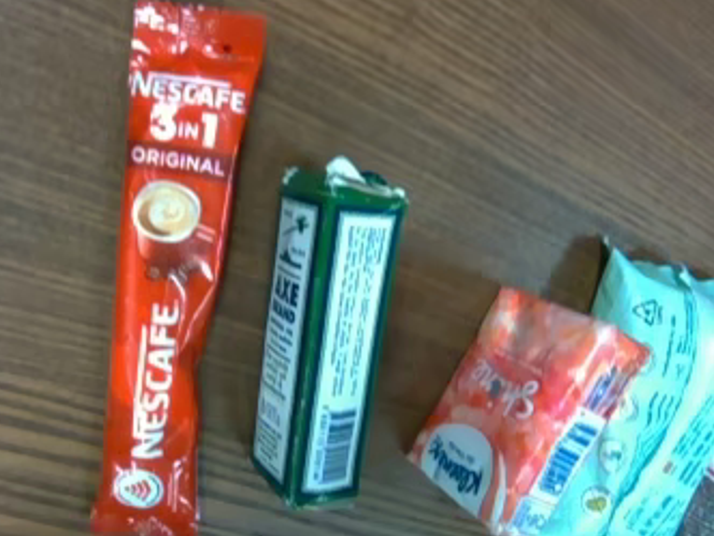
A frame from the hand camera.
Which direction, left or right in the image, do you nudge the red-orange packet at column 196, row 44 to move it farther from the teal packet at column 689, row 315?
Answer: Left.
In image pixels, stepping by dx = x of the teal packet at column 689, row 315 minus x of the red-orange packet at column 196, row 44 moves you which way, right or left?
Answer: Right.
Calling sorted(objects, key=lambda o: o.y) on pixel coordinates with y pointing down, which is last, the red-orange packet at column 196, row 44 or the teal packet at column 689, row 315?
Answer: The teal packet.
